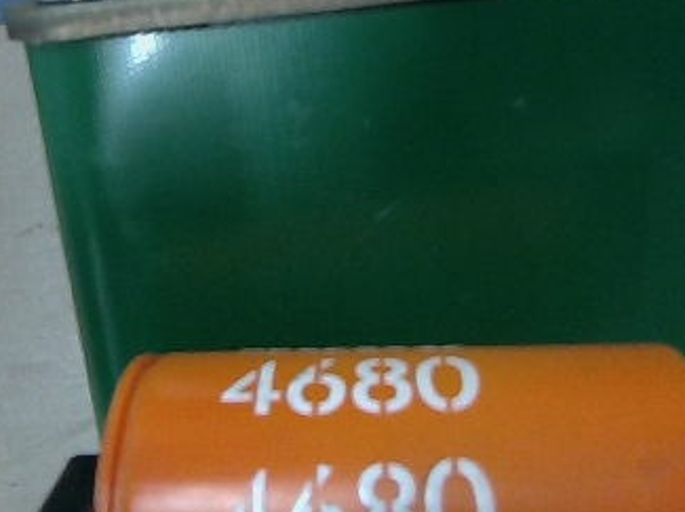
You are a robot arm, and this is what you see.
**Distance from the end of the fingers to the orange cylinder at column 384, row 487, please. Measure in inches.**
1.5

